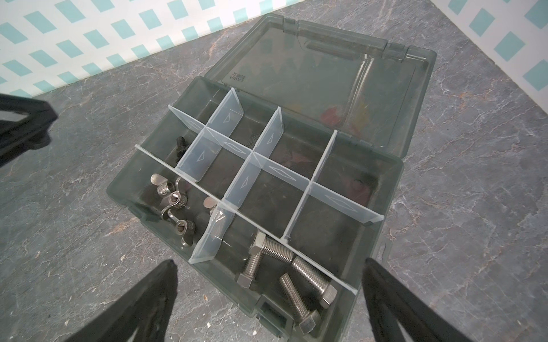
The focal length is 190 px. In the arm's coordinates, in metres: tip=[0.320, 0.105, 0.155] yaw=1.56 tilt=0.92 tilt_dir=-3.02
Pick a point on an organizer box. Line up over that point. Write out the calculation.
Organizer box: at (124, 198)
Going straight down, the gripper lands at: (289, 266)
Gap right in the image: about -0.210 m
Gap up in the image: about 0.077 m
Image right, in the arm's axes = (cos(yaw), sin(yaw)) = (cos(1.56), sin(1.56)) = (0.011, 1.000)
Image up, in the arm's axes = (-sin(yaw), cos(yaw)) = (-1.000, 0.011)
Move = gap right * image right + gap up * image up = -0.210 * (0.011, 1.000) + 0.077 * (-1.000, 0.011) = (-0.079, -0.209) m
New position = tip + move = (0.320, 0.105) + (-0.079, -0.209) = (0.241, -0.104) m
Length of the move = sqrt((-0.079)^2 + (-0.209)^2) = 0.223 m
Lined up before the move (within 0.02 m)? 0.223 >= 0.02, so no
